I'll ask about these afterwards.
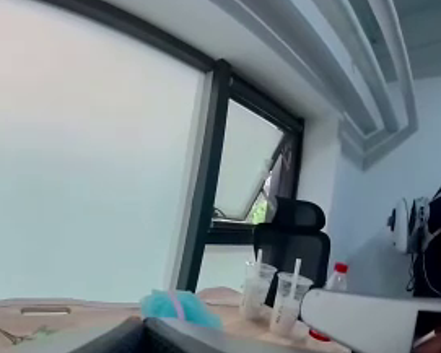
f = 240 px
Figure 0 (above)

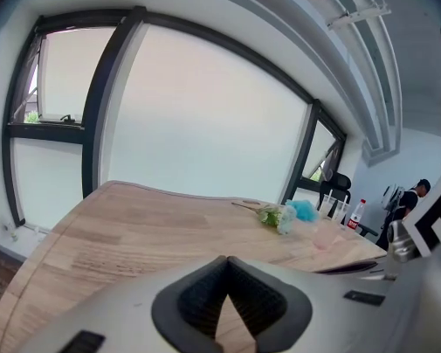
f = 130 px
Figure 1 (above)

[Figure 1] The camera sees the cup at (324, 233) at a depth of 14.0 in.
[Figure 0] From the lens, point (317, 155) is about 71.6 in away.
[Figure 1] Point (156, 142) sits 31.2 in from the camera.
